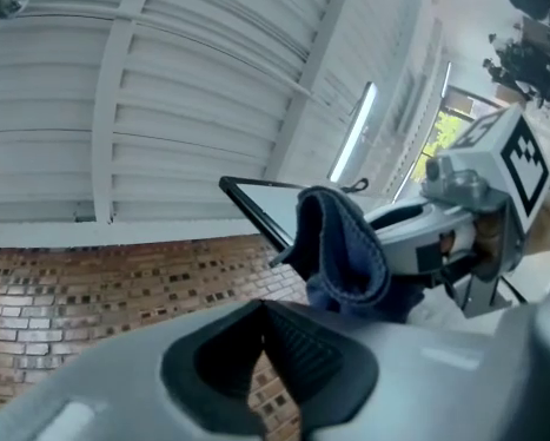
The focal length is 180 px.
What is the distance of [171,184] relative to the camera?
1.224 meters

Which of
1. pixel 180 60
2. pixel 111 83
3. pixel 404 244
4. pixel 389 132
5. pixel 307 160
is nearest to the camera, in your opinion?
pixel 404 244

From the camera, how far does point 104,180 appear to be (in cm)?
76.6

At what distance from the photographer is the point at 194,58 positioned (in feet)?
2.695

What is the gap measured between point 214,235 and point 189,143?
719mm

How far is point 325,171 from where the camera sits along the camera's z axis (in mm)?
2357

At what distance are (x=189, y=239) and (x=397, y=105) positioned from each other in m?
3.965

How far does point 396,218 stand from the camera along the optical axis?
15.3cm

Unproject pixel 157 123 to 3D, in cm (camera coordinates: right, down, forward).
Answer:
(-76.3, -64.3, 92.6)

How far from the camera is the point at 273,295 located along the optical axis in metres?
1.047

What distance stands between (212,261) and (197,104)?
1075mm

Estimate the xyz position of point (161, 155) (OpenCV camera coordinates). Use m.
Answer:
(-0.792, -0.464, 1.060)

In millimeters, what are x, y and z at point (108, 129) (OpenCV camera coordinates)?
(-923, -517, 682)

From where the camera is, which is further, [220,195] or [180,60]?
[220,195]

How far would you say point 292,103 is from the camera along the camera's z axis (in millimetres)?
1399

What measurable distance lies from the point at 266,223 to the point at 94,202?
124.1cm

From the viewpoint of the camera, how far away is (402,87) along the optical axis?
95.75 inches

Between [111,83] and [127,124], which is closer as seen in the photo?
[111,83]

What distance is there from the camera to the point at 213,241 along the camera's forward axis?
1238 mm

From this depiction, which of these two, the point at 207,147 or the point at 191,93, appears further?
the point at 207,147

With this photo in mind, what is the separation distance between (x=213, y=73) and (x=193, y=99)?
9.08 inches

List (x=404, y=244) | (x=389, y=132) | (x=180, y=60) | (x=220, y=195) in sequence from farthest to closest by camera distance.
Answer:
(x=389, y=132) → (x=220, y=195) → (x=180, y=60) → (x=404, y=244)

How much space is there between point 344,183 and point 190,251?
257.9 centimetres
